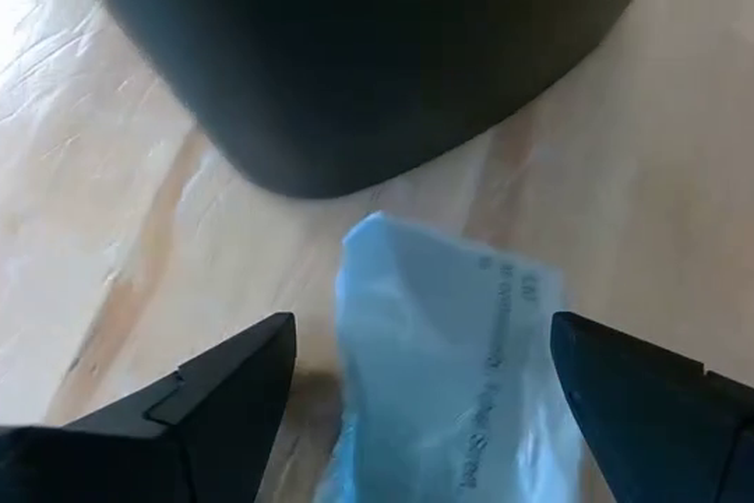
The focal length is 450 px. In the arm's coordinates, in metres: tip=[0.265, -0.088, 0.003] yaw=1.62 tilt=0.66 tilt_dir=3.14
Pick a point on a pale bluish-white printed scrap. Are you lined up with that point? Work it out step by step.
Pale bluish-white printed scrap: pixel (453, 369)
Where the gripper would land if lowered straight down: (419, 336)
Error right in the picture ~ 0.009 m
Error up in the picture ~ -0.008 m
Picture right, in the arm's axes = (cos(yaw), sin(yaw)) = (cos(1.62), sin(1.62)) = (-0.049, 0.999)
Picture up, in the arm's axes = (-sin(yaw), cos(yaw)) = (-0.999, -0.049)
Move = error right * picture right + error up * picture up = 0.009 * (-0.049, 0.999) + (-0.008) * (-0.999, -0.049) = (0.008, 0.009) m
New position = tip + move = (0.265, -0.088) + (0.008, 0.009) = (0.273, -0.079) m
Length of the move = sqrt(0.008**2 + 0.009**2) = 0.012 m
Lined up (within 0.02 m)? 0.012 < 0.02, so yes
